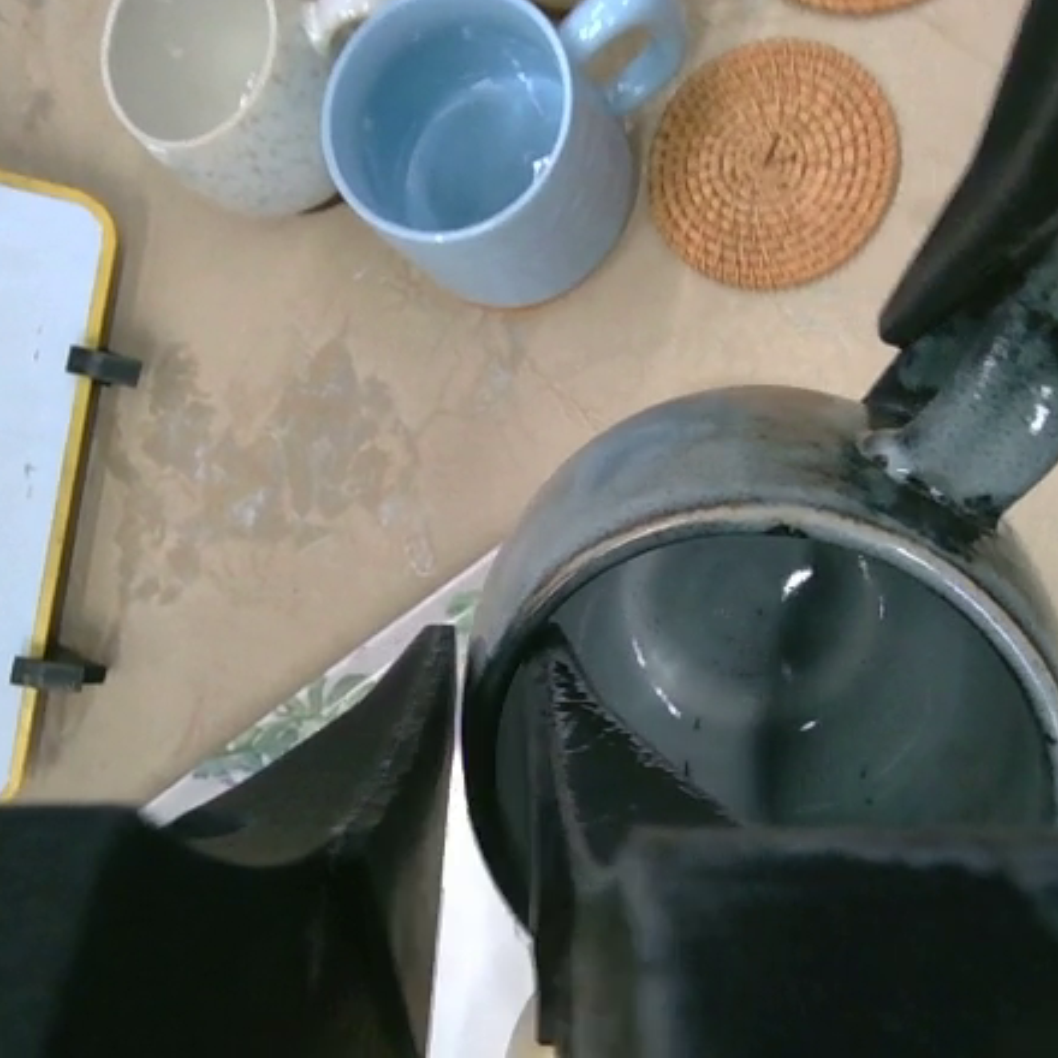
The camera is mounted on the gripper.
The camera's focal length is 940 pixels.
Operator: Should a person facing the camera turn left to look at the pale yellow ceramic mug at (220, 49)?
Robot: No
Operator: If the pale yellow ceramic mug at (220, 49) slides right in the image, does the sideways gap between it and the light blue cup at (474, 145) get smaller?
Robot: Yes
